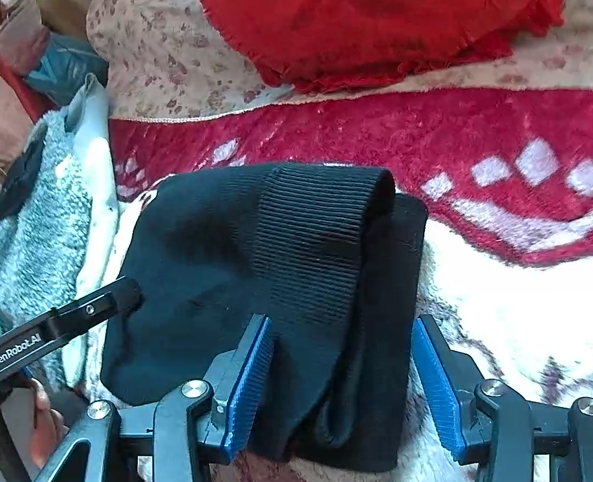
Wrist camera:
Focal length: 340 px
[INFO] pixel 241,41 observed depth: 13.3 inches
[INFO] camera-to-pixel 266,7 distance: 11.1 inches
[INFO] distance from camera to pixel 393,166: 7.6 inches
[INFO] nearest pick (pixel 352,445, pixel 72,210): Pixel 352,445
[INFO] proximity winner pixel 480,350 vs pixel 546,436: Pixel 546,436
[INFO] distance between pixel 72,210 and pixel 393,166: 17.9 inches
